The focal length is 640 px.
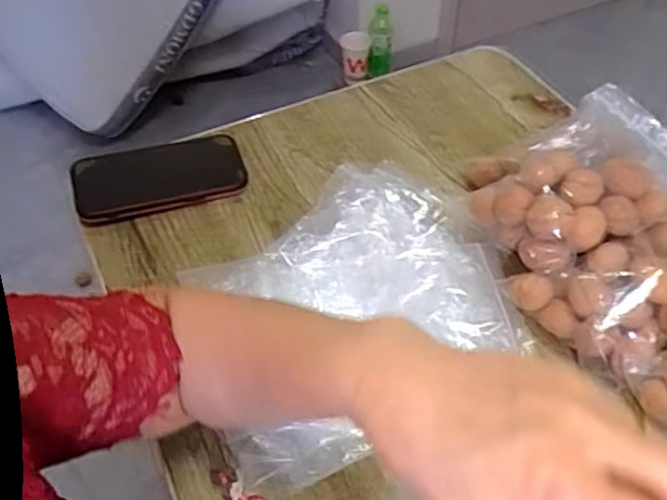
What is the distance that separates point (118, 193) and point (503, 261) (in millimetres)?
368

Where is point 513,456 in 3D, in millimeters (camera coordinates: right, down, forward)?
(66, 75, 231)

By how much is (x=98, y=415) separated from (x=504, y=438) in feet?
0.688

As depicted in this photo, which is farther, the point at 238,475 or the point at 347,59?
the point at 347,59

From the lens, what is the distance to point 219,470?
0.454 m

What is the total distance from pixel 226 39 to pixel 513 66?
1029 millimetres

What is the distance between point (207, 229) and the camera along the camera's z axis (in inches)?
23.58

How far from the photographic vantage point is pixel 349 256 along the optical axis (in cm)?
56.1

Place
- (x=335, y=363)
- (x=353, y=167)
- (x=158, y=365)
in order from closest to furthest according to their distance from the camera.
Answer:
(x=335, y=363)
(x=158, y=365)
(x=353, y=167)

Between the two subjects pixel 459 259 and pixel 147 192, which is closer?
pixel 459 259

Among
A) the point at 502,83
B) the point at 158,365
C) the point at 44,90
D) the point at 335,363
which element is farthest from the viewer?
the point at 44,90

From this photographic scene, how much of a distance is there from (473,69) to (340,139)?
20.2 cm

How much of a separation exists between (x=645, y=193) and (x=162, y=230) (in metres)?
0.426

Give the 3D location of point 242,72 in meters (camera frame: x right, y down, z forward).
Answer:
(-0.247, -0.480, 1.721)

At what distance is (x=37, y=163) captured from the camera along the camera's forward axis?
1620 millimetres

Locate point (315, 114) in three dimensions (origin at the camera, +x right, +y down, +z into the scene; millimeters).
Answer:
(-19, -148, 695)

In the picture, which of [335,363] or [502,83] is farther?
[502,83]

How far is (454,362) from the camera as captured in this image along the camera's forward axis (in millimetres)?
271

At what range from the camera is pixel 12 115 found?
162.9 cm

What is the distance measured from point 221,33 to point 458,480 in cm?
152.6

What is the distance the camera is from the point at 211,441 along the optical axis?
1.520 feet

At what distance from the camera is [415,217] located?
1.900ft

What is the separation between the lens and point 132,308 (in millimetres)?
370
